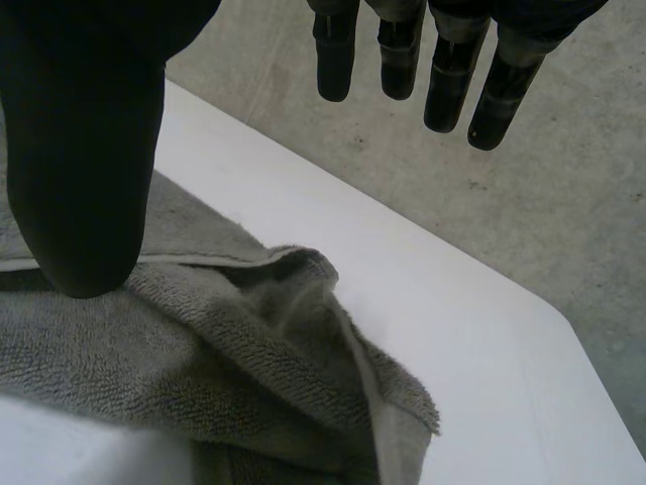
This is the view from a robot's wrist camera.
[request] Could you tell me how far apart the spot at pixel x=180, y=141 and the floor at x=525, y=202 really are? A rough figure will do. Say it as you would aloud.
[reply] Twenty-one inches
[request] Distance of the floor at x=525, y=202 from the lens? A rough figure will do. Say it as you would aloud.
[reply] Twenty-five inches
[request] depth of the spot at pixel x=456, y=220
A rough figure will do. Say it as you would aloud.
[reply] Twenty-seven inches
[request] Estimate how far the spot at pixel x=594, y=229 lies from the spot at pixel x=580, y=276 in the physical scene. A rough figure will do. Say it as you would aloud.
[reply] Three inches
